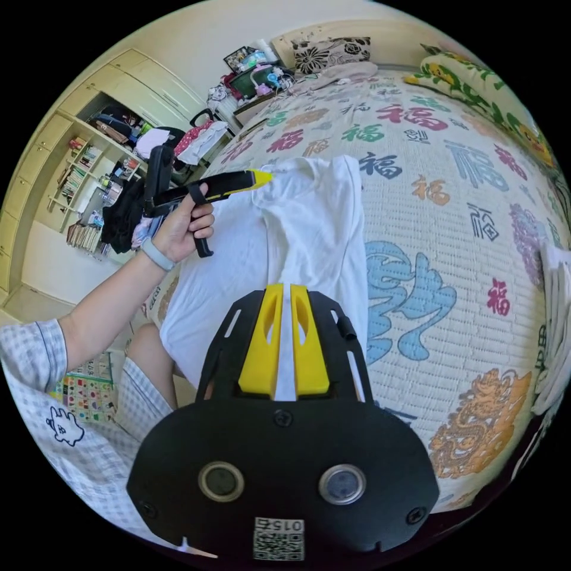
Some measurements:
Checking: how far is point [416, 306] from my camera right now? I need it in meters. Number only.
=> 0.146
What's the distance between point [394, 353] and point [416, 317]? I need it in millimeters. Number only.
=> 44
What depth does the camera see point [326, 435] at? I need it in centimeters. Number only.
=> 4.0
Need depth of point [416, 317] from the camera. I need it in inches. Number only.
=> 5.6
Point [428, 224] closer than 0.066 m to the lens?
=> no
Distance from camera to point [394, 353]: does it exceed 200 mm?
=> no
